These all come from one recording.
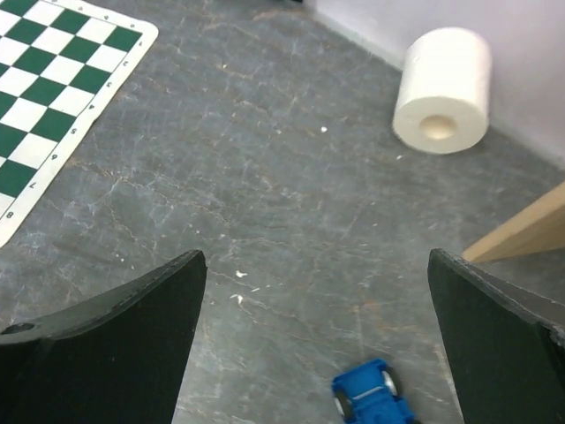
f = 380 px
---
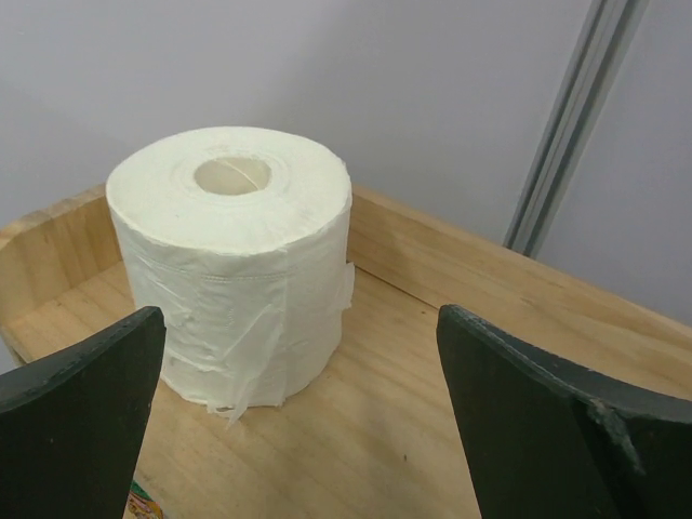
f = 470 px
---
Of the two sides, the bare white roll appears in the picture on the left.
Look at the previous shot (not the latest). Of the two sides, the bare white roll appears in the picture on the right.
